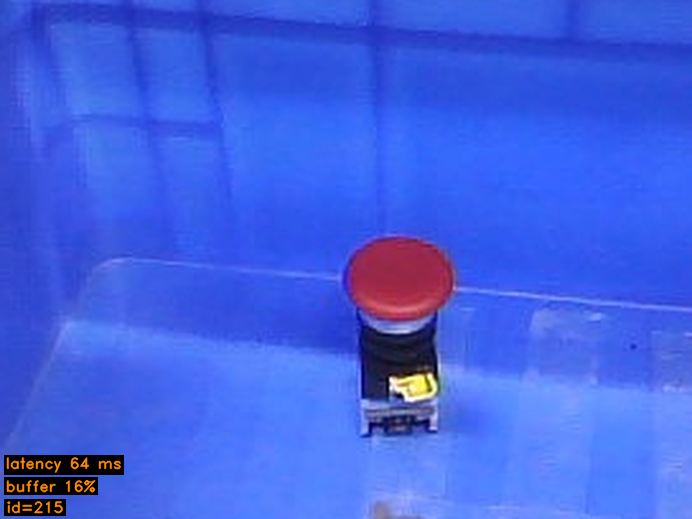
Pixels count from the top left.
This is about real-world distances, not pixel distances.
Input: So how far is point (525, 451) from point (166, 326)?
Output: 16cm
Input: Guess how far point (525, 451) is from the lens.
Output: 47cm
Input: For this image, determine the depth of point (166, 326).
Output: 52cm
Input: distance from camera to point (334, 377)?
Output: 50cm
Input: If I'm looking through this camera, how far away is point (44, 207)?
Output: 50cm
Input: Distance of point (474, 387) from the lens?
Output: 49cm
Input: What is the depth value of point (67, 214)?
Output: 52cm
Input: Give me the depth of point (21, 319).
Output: 49cm
